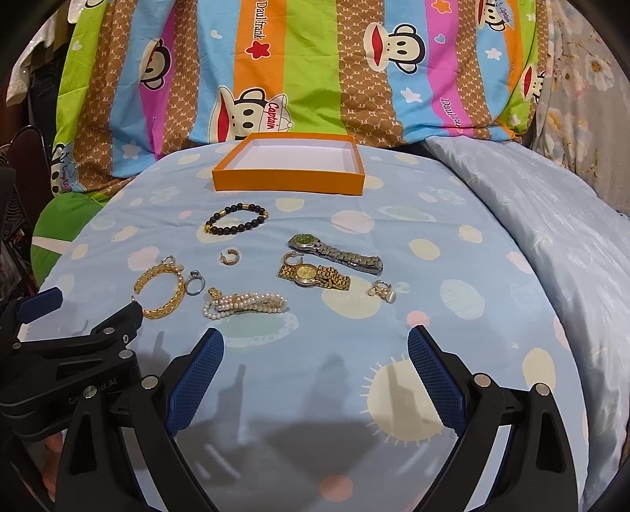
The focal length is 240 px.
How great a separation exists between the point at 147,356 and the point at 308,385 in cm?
12.7

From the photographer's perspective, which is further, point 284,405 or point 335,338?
point 335,338

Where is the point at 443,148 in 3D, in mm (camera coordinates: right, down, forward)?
(279, -254, 438)

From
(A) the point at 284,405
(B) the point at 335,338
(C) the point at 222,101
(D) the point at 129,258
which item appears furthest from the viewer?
(C) the point at 222,101

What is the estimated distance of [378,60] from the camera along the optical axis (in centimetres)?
49.6

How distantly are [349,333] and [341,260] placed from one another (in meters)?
0.074

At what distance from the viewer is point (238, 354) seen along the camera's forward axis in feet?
0.517

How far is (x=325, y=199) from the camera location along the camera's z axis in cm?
30.3

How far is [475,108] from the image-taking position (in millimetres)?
536

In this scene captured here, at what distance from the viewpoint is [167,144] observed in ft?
1.726

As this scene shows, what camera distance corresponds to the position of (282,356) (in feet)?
0.522

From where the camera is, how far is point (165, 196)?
0.315 metres

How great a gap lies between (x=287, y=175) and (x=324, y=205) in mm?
63

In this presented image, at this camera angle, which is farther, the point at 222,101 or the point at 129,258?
the point at 222,101

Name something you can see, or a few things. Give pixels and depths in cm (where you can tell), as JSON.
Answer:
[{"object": "pearl bracelet", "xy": [244, 304]}, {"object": "silver watch", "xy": [335, 251], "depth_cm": 23.0}, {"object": "shallow orange box", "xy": [289, 163]}, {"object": "pale blue sheet", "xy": [452, 220], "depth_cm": 28.7}, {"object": "dark bead bracelet", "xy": [238, 219]}, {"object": "striped cartoon quilt", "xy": [315, 71], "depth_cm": 49.0}]

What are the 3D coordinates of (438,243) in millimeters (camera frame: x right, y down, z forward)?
(137, -24, 250)

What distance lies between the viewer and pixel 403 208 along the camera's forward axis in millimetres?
298

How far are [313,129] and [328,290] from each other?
19.73 inches
